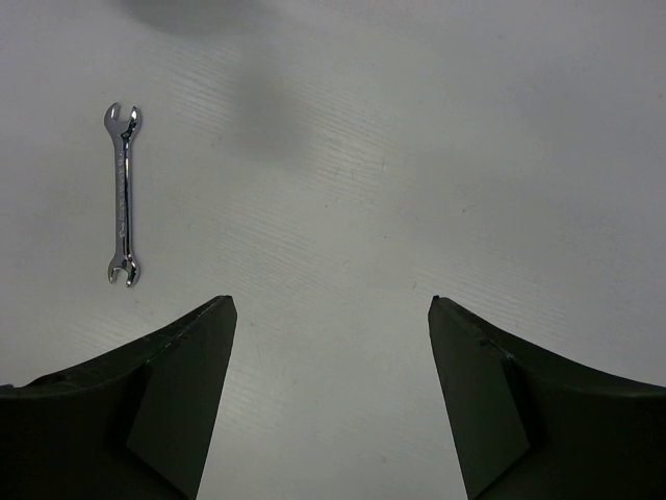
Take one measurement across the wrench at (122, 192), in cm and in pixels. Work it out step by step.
Actual size: about 12.1 cm
Endpoints: (122, 121), (122, 269)
Apparent size = 269 - 121 = 148 px
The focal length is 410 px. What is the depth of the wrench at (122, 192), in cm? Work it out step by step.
Distance = focal length * actual size / apparent size = 410 * 12.1 / 148 = 33.5 cm
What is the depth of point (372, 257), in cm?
31.2
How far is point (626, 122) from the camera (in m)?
0.305
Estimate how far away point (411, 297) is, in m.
0.307
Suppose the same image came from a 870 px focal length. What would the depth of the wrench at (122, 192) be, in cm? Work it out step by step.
Distance = focal length * actual size / apparent size = 870 * 12.1 / 148 = 71.1 cm
